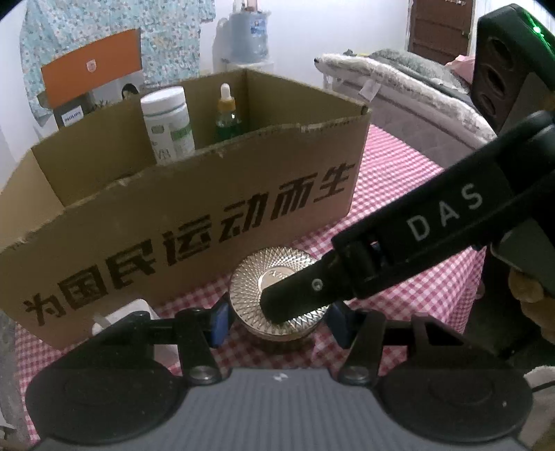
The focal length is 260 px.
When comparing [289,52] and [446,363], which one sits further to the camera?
[289,52]

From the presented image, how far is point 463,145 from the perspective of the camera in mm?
462

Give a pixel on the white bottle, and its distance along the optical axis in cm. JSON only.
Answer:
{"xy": [168, 121], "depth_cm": 24.4}

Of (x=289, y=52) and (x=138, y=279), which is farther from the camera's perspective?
(x=289, y=52)

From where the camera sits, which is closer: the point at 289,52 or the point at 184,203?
the point at 184,203

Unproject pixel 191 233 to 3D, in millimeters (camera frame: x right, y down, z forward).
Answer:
(-55, -1, 157)

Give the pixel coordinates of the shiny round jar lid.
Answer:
(278,278)

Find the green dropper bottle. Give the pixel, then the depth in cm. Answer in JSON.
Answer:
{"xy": [227, 118], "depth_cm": 29.0}

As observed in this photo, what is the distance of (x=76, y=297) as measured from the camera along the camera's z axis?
130mm

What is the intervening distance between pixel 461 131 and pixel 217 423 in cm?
64.7

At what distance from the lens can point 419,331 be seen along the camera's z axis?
7.7 cm

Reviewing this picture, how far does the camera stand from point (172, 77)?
1.393 m

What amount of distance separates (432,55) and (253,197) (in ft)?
9.802

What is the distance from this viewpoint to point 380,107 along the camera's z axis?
628mm

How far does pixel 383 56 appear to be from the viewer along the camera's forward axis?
0.697 m

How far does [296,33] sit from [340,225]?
2.016 m

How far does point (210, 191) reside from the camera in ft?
0.475

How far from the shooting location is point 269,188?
0.557ft

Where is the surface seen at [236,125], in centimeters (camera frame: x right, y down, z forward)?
(-5.4, -13.8, 29.8)

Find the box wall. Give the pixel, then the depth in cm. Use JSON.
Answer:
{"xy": [194, 222], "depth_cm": 15.3}

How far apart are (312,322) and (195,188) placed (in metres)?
0.095
